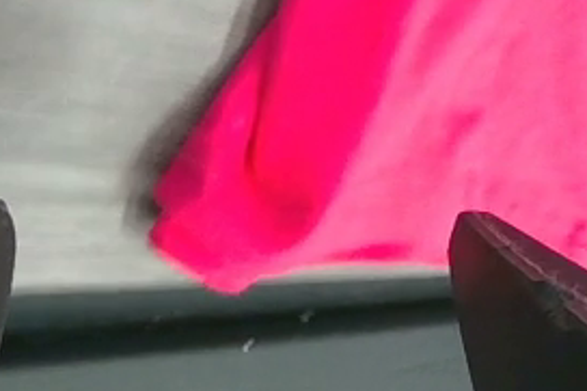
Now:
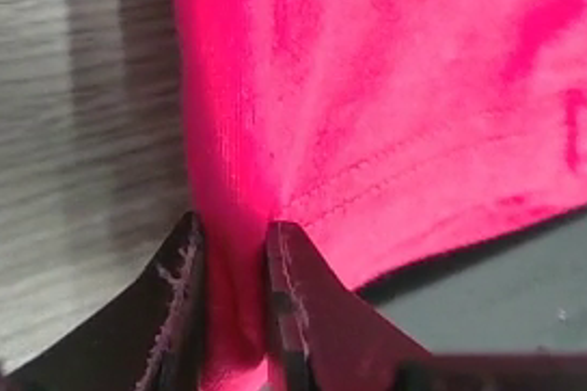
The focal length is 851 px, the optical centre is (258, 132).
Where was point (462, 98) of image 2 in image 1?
[410, 194]
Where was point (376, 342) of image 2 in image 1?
on the gripper
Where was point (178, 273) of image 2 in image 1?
on the gripper
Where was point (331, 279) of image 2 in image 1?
on the gripper
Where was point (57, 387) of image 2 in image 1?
on the gripper
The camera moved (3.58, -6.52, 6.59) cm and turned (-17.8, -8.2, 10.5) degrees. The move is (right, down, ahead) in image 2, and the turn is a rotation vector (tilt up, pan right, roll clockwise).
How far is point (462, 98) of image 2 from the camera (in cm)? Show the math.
Match in image 1: (410, 194)
Lens distortion: small
Without the rotation = (410, 194) rotated by (17.8, 8.2, -10.5) degrees = (531, -119)
Parallax in y = -119 - 98 = -217 px
Pixels from centre = -119 - 132 = -251 px
Depth = (focal length · move down - pixels from centre · move ahead) / parallax = (851 · (-6.52) - (-251) · 6.59) / (-217) = (-5548.52 - (-1654.09)) / (-217) = -3894.43 / (-217) = 17.9 cm
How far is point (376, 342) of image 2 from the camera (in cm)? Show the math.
Match in image 1: it moves with the camera, so can't triangulate
Estimated depth ≈ 8.9 cm
